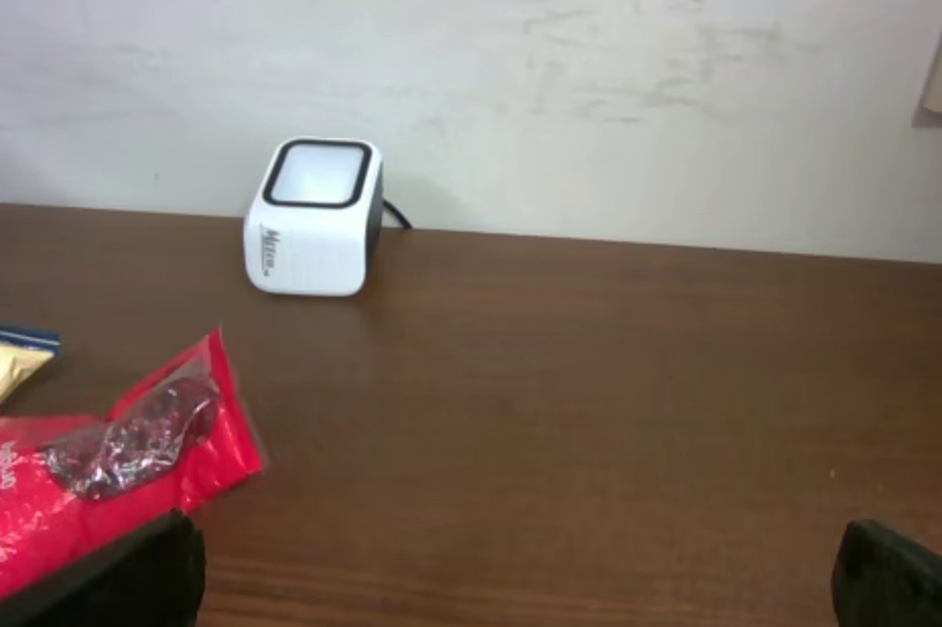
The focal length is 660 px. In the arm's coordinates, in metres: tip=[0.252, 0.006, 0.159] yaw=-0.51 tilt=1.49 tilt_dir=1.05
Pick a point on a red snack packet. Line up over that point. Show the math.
Red snack packet: at (9, 492)
Going straight down, the gripper lands: below the image
Gap right in the image: about -0.204 m
Gap up in the image: about 0.132 m
Image right, in the arm's axes = (cos(yaw), sin(yaw)) = (cos(-0.51), sin(-0.51)) = (0.873, -0.488)
Image up, in the arm's axes = (-sin(yaw), cos(yaw)) = (0.488, 0.873)
Move = gap right * image right + gap up * image up = -0.204 * (0.873, -0.488) + 0.132 * (0.488, 0.873) = (-0.114, 0.215) m
Target = tip + move = (0.252, 0.006) + (-0.114, 0.215) = (0.138, 0.221) m
Distance to move = sqrt((-0.114)^2 + 0.215^2) = 0.243 m
Lined up before the move (within 0.02 m)? 0.243 >= 0.02, so no
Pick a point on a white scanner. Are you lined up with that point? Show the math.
White scanner: at (311, 228)
Going straight down, the gripper lands: below the image
Gap right in the image: about -0.143 m
Gap up in the image: about 0.377 m
Image right, in the arm's axes = (cos(yaw), sin(yaw)) = (cos(-0.51), sin(-0.51)) = (0.873, -0.488)
Image up, in the arm's axes = (-sin(yaw), cos(yaw)) = (0.488, 0.873)
Move = gap right * image right + gap up * image up = -0.143 * (0.873, -0.488) + 0.377 * (0.488, 0.873) = (0.059, 0.399) m
Target = tip + move = (0.252, 0.006) + (0.059, 0.399) = (0.311, 0.405) m
Distance to move = sqrt(0.059^2 + 0.399^2) = 0.403 m
Lined up (within 0.02 m)? 0.403 >= 0.02, so no
